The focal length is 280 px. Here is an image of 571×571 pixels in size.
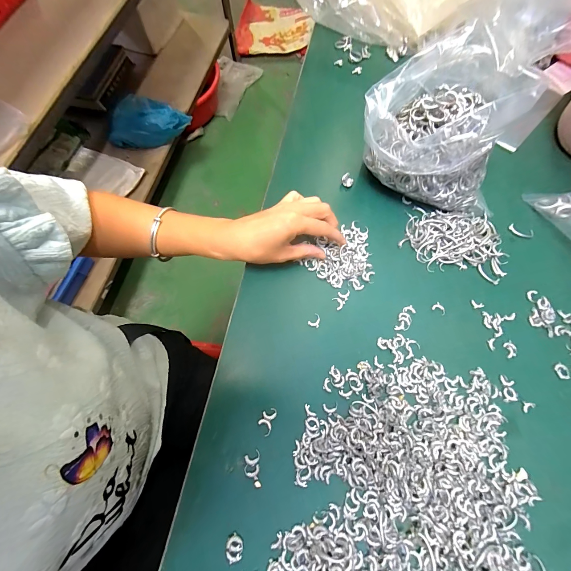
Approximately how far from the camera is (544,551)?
254 millimetres

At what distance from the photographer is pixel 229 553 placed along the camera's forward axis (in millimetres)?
249

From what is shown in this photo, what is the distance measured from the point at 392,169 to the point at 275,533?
1.296 feet

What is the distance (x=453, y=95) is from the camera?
30.5 centimetres

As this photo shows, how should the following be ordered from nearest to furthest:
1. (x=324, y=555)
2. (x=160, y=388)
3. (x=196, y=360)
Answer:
(x=324, y=555) < (x=160, y=388) < (x=196, y=360)

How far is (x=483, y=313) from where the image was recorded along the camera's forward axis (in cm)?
32.7

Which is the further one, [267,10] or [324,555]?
[267,10]

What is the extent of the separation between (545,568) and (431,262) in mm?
301

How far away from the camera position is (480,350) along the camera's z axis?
313 mm

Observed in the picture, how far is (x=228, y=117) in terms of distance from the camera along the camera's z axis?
136.8 cm

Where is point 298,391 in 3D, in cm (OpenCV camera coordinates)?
(1.4, 11.2, 29.8)

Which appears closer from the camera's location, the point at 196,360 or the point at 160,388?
the point at 160,388

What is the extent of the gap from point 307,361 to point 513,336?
23.4 centimetres

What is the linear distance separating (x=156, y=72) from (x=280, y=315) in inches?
54.56

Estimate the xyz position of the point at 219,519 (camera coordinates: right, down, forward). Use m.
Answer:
(-0.061, 0.214, 0.257)

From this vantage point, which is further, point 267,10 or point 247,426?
point 267,10

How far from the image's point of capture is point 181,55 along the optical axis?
46.98 inches

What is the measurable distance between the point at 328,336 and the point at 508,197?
1.031ft

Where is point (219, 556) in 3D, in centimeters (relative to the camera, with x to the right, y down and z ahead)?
(-5.8, 24.0, 24.9)

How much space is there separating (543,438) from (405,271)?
0.706 feet

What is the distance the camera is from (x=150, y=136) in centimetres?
100.2

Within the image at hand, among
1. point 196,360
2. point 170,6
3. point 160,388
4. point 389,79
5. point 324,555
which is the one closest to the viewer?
point 324,555

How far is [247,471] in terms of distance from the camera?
27.2 centimetres
